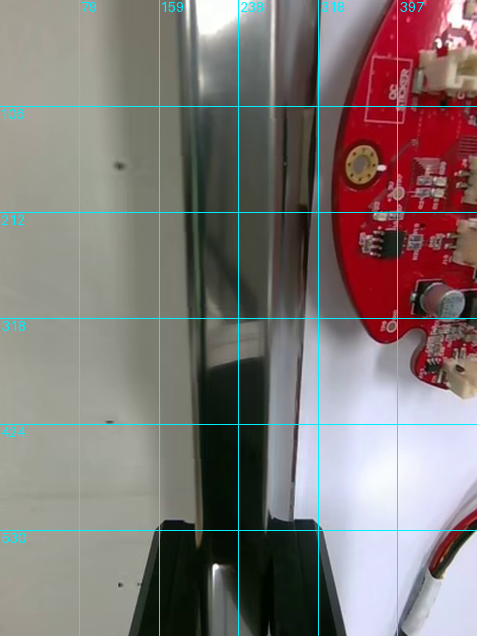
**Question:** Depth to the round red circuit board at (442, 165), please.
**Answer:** 3.9 in

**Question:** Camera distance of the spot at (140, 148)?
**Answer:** 3.9 in

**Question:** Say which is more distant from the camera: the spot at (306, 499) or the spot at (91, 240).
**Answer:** The spot at (306, 499)

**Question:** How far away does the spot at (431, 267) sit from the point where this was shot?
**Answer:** 4.3 in

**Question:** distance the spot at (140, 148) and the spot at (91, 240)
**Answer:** 0.9 in

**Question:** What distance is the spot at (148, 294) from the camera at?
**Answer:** 4.3 in

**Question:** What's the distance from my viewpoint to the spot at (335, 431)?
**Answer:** 5.2 in

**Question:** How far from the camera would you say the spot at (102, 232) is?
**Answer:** 4.1 in

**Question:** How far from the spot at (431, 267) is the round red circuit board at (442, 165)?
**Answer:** 0.9 in

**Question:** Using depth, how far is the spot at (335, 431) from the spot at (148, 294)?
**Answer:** 2.5 in

